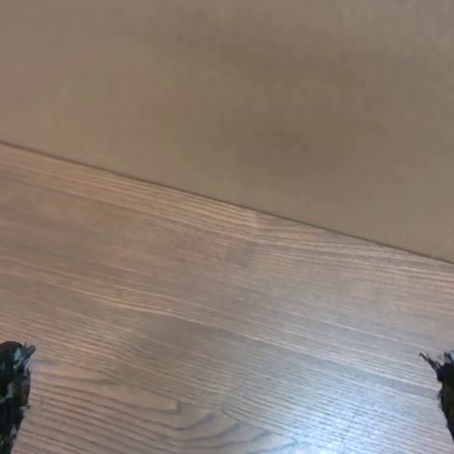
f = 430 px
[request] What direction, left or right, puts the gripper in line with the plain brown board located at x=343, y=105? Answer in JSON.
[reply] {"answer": "right"}
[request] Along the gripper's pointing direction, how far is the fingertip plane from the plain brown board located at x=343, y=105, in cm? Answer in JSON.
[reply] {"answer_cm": 31.7}
